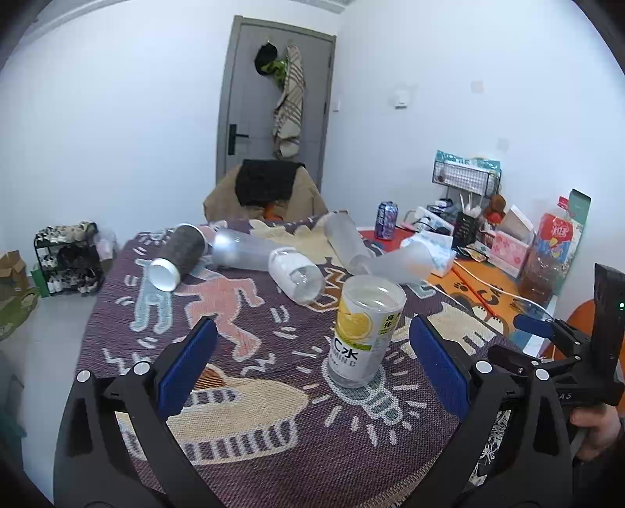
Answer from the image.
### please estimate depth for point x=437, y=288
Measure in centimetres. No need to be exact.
The estimated depth of point x=437, y=288 from the camera is 47 cm.

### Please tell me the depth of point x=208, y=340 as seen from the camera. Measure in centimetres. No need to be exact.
The camera is separated from point x=208, y=340 by 10 cm.

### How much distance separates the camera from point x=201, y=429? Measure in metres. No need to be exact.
Point x=201, y=429 is at a depth of 0.18 m.

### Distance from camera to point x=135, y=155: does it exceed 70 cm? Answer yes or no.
Yes.

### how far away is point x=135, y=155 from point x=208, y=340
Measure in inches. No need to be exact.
The direct distance between point x=208, y=340 and point x=135, y=155 works out to 73 in.

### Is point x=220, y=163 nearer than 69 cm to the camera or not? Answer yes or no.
No.

